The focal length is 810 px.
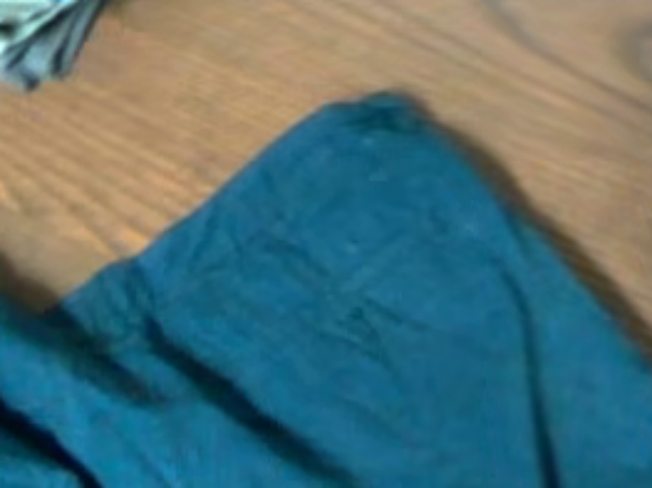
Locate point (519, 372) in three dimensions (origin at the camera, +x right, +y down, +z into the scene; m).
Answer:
(0.098, 0.065, 0.404)

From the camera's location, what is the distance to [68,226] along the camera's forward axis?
1.644 ft

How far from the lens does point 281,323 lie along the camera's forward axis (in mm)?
449

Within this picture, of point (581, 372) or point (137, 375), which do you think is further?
point (137, 375)

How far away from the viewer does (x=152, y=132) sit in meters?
0.513

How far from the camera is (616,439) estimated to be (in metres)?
0.383

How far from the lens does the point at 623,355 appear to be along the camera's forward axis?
386 mm

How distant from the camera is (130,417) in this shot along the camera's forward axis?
429 mm

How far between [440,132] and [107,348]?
0.757 feet

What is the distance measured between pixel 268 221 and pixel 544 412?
18.6 cm

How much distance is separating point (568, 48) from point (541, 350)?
7.51 inches

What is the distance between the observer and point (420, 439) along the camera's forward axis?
0.418m

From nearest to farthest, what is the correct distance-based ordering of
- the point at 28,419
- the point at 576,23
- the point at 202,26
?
the point at 28,419, the point at 576,23, the point at 202,26

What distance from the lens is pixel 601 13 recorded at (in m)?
0.490

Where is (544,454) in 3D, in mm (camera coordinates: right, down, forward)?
(107, 104, 391)

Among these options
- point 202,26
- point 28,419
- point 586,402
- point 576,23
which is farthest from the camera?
point 202,26

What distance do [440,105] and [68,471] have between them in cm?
29.8

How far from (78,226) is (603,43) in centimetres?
33.6

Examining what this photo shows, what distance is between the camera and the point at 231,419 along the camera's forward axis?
422 mm

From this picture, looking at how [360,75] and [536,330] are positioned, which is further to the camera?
[360,75]

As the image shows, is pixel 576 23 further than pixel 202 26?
No

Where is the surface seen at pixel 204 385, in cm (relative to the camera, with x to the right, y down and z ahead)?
(-6.7, 7.8, 43.9)

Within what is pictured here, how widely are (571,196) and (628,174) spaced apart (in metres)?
0.034
